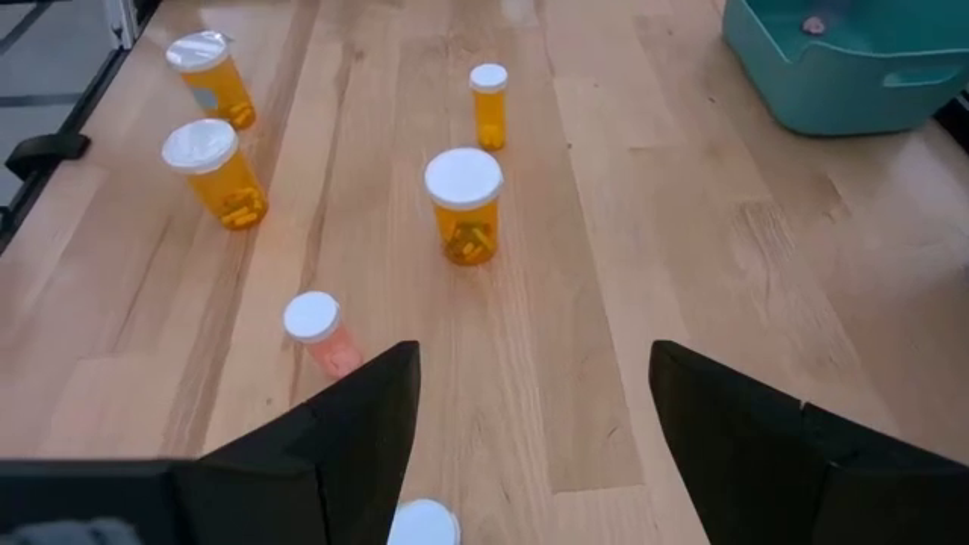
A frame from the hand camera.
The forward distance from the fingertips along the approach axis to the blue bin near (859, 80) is 26.3 centimetres.
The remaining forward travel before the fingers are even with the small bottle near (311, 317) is 12.2 centimetres.
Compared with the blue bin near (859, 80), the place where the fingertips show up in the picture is lower.
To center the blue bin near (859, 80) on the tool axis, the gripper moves 24.4 centimetres right and 6.3 centimetres up.
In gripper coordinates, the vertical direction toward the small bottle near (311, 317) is down.
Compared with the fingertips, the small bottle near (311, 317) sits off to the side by 9.7 centimetres left.
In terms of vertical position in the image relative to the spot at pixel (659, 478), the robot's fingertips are further up.
